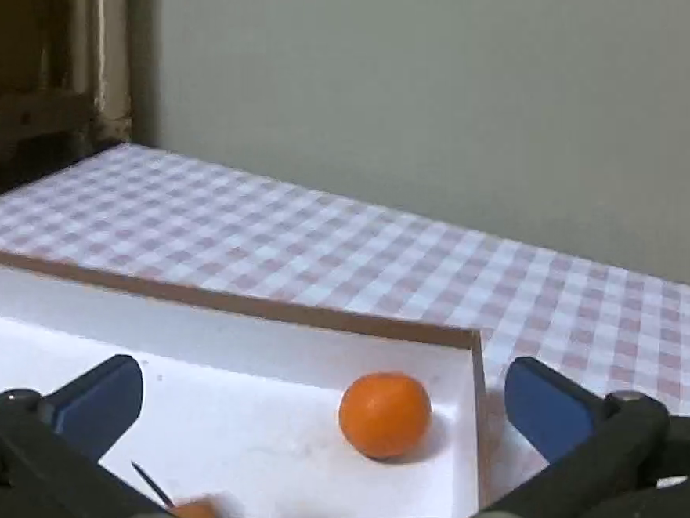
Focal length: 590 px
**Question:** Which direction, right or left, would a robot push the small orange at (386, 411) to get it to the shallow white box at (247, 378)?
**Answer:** Left.

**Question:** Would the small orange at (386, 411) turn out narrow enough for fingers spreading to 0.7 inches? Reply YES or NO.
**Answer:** NO.

